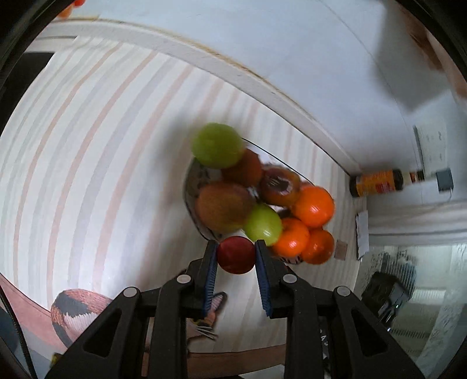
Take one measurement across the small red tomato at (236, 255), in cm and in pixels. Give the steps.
Actual size ~ 2.6 cm
Opposite edges: (236, 235), (236, 274)
Size in the image = 274 - 235 = 39 px
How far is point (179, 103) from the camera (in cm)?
23.8
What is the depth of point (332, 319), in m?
0.053
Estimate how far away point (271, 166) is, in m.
0.281
